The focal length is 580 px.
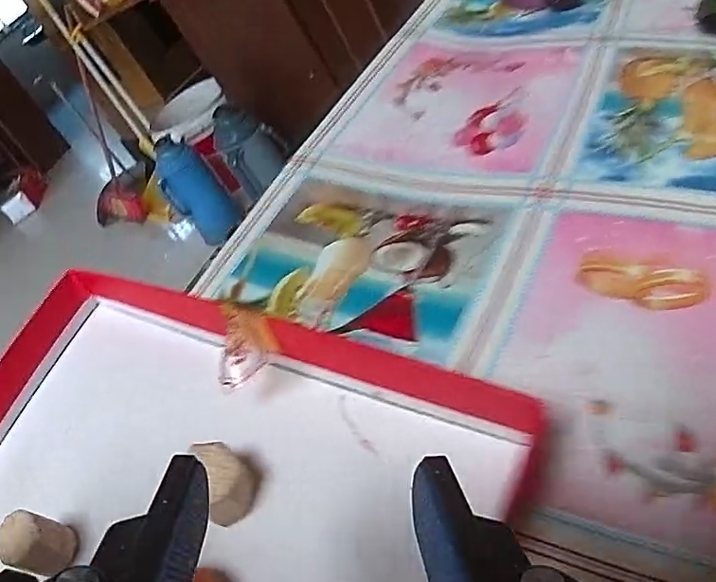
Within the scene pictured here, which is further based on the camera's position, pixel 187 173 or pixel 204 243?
pixel 204 243

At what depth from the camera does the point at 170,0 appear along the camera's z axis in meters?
1.408

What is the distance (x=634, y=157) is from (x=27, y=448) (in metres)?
0.330

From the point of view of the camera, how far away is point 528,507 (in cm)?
16.8

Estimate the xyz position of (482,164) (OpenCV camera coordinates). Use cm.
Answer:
(6.3, -6.4, 28.7)

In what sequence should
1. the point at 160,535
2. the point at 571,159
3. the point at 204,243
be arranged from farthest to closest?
the point at 204,243 > the point at 571,159 > the point at 160,535

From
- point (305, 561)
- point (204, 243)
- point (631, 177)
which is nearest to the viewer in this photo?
point (305, 561)

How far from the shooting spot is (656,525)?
0.480ft

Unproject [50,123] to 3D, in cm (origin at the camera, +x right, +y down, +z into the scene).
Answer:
(-197.8, -111.9, 332.1)

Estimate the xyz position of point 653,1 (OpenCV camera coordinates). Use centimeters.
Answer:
(20.8, -20.0, 33.0)

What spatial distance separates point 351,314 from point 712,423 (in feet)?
0.504

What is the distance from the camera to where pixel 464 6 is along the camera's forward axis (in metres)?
0.411

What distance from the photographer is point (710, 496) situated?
5.67 inches

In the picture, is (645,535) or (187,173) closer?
(645,535)

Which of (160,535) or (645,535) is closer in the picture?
(160,535)

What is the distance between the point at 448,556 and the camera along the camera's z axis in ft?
0.296

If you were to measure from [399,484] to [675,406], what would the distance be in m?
0.096

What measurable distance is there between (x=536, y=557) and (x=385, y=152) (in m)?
0.230

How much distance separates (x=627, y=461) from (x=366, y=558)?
0.289 feet

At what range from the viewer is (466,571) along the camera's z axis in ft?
0.272

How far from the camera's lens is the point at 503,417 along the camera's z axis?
174mm

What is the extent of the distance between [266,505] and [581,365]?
0.122 metres

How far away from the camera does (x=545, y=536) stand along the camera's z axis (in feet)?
0.523
